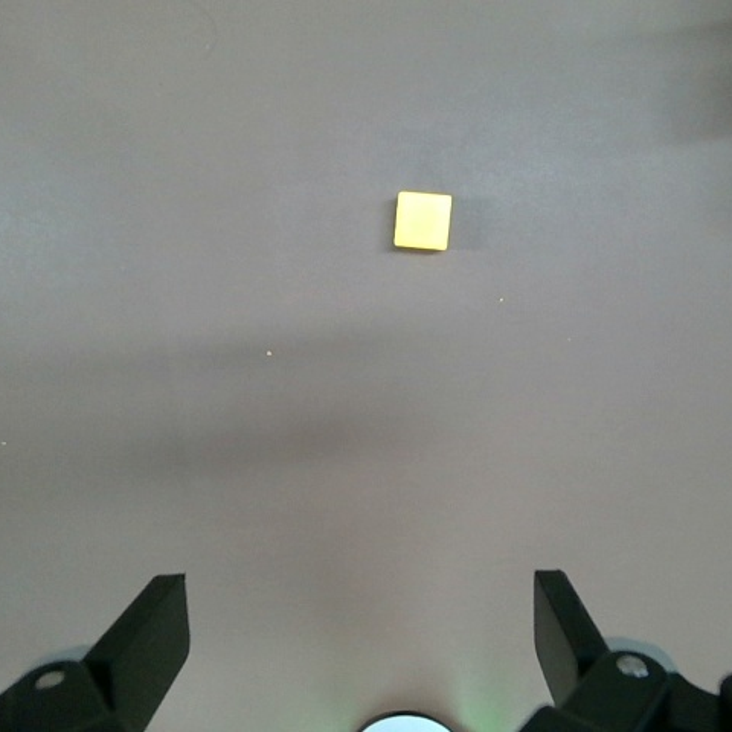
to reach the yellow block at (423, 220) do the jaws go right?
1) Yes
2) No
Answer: 1
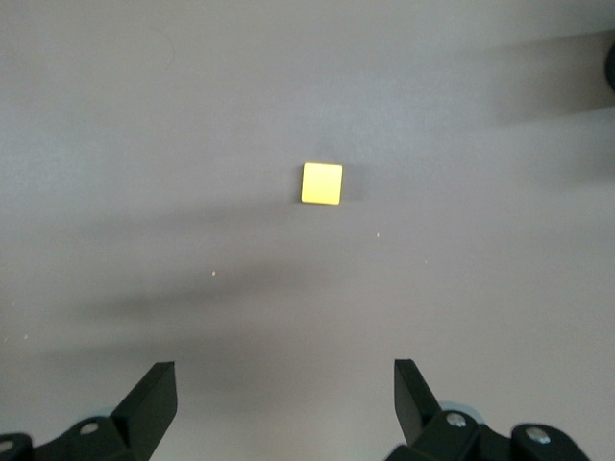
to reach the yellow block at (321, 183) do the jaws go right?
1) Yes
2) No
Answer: 1
